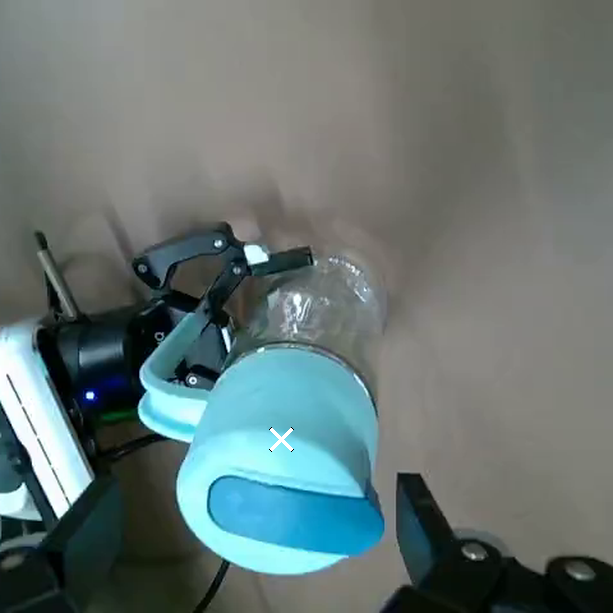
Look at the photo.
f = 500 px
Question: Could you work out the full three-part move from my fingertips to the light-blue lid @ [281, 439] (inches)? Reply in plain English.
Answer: Along the gripper's own axes, the light-blue lid @ [281, 439] is offset from the fingertips by 0.3 inches to the right, 0.8 inches up and 0.6 inches back.

